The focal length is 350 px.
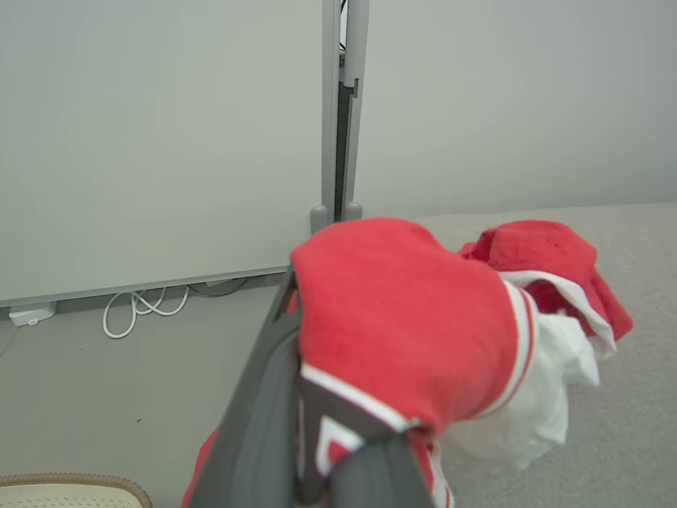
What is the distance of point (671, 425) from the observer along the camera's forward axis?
0.27m

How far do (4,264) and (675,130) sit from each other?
5.197 feet

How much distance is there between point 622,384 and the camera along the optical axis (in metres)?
0.29

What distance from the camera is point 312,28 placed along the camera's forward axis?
1.833 ft

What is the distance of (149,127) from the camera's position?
583mm

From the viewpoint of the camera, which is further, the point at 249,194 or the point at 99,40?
the point at 249,194

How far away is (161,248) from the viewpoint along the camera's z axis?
0.73m

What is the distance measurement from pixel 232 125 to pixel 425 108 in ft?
1.23

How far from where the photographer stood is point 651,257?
43.7 cm

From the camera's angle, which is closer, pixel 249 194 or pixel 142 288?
pixel 249 194

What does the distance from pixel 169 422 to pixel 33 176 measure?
1.703 ft

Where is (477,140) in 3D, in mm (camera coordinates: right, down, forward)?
(295, -243, 753)

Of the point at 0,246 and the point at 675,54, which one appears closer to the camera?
the point at 0,246

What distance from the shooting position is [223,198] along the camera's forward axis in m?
0.70

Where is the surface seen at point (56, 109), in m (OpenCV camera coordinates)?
(-0.474, -0.243, 0.528)

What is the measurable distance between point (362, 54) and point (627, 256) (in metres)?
0.50

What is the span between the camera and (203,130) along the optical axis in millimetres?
611

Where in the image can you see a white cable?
(141,311)
